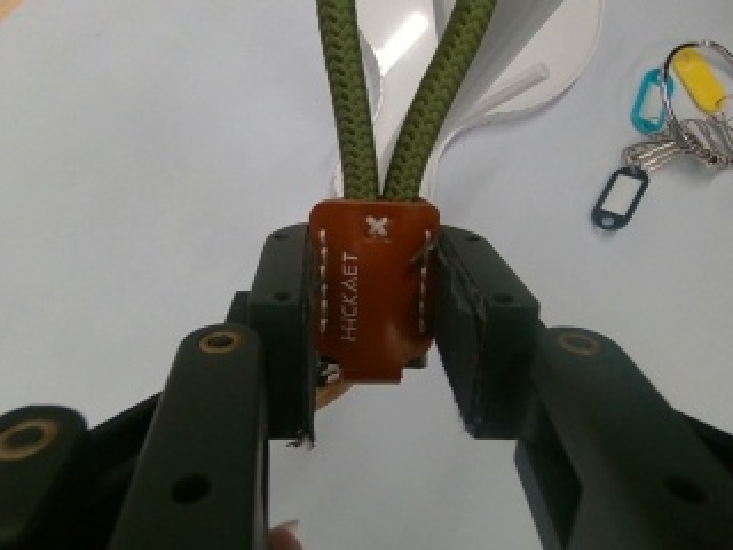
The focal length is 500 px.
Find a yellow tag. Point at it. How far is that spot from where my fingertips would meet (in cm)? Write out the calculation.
Where the fingertips would meet: at (363, 253), depth: about 10.8 cm
Yellow tag: at (697, 76), depth: about 33.4 cm
Forward = object depth - fingertip depth = 33.4 - 10.8 = 22.6 cm
Right of the fingertips: about 23.6 cm
Down from the fingertips: about -13.0 cm
Straight-line distance = sqrt(forward^2 + right^2 + down^2) = sqrt(22.6^2 + 23.6^2 + (-13.0)^2) = 35.2 cm
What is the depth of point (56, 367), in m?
0.27
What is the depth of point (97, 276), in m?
0.27
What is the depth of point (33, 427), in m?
0.06
